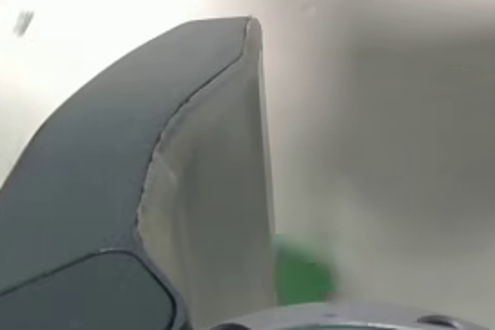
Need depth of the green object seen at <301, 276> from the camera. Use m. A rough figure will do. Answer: 0.27 m
